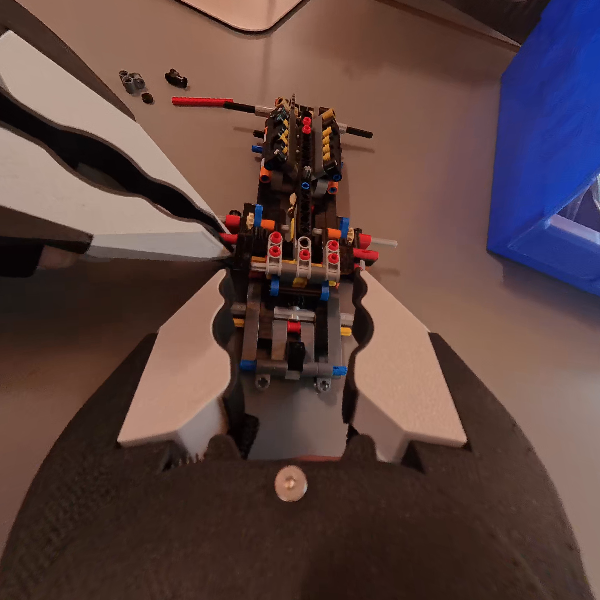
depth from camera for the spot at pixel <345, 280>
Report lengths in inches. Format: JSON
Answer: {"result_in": 7.1}
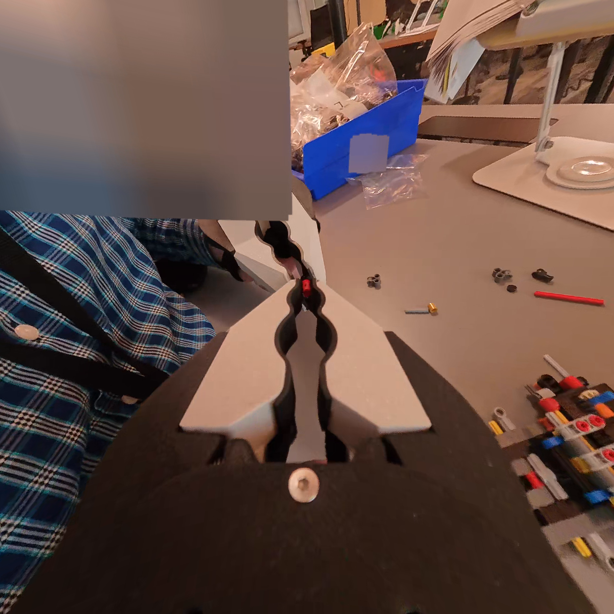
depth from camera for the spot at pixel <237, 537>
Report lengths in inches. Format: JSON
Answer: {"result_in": 1.7}
